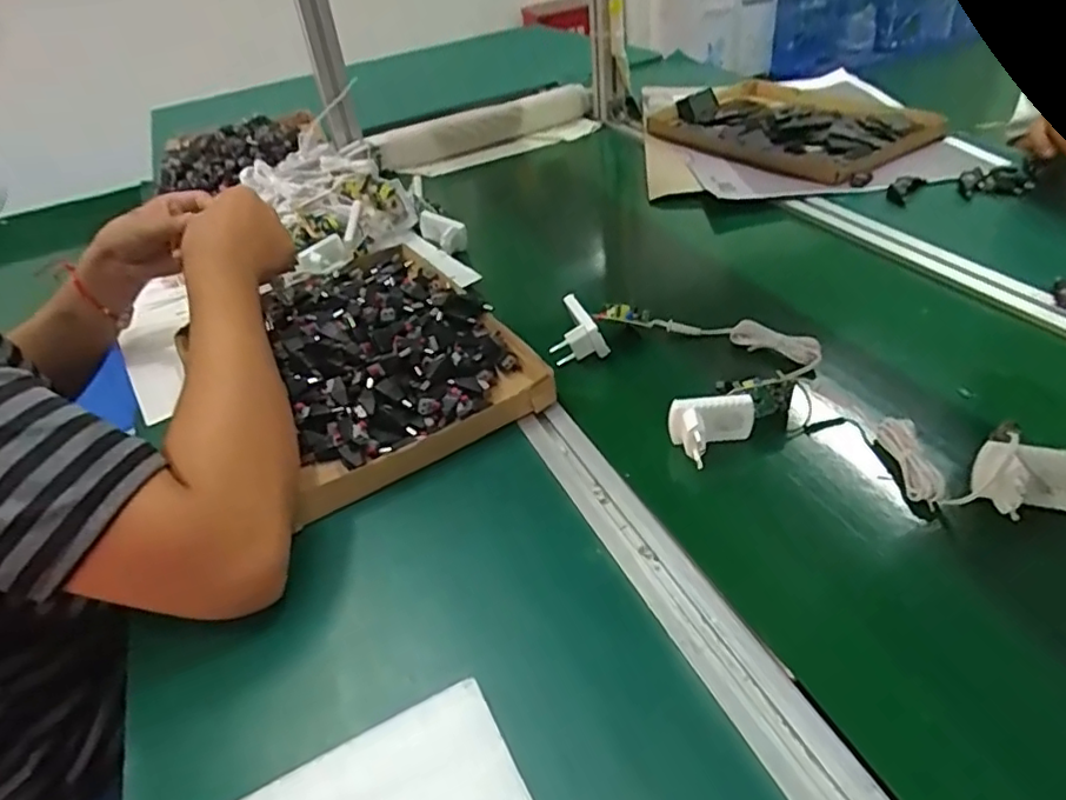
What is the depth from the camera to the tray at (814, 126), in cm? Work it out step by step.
Opposite edges: (645, 126), (946, 129)
Physical size across the view ~ 45.8 cm
Size in pixels = sqrt((946 - 645)**2 + (129 - 126)**2) = 301 px
Focal length ~ 680 px
Distance from the camera = focal length * physical size / size in pixels = 680 * 45.8 / 301 = 103.5 cm
